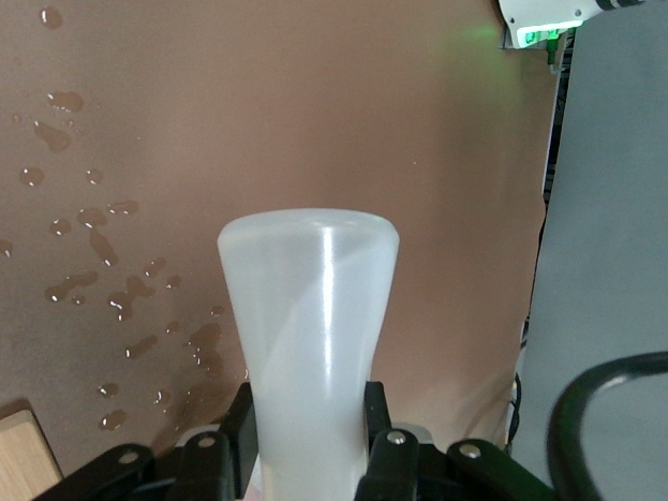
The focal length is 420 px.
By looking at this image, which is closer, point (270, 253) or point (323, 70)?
point (270, 253)

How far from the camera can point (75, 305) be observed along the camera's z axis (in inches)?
12.23

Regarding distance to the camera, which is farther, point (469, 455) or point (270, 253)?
point (270, 253)

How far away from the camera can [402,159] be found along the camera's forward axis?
502 millimetres

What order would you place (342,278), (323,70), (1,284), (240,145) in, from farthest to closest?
(323,70) > (240,145) > (1,284) > (342,278)

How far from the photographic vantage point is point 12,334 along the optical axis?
28.9cm

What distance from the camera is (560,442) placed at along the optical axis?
5.48 inches

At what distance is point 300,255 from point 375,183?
0.365m

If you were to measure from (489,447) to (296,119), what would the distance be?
0.341 metres

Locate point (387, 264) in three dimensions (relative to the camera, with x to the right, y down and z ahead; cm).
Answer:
(1.9, 0.5, 14.5)

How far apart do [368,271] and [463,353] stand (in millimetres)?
671

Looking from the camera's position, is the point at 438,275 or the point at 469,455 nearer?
the point at 469,455

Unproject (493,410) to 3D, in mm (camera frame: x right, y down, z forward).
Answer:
(357, 357, 917)

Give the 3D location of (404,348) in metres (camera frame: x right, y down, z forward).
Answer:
(0.105, 0.145, 0.615)

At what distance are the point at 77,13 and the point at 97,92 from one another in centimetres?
4.8

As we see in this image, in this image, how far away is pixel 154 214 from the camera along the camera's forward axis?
331 millimetres

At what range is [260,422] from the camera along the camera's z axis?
14.3 centimetres

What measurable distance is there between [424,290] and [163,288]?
0.378 meters

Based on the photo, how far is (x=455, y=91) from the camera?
1.752 ft

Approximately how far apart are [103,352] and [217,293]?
0.336 feet

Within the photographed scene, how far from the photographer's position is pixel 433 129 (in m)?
0.527

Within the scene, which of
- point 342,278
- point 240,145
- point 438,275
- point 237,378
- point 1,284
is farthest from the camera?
point 438,275

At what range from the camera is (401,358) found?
61.8 centimetres
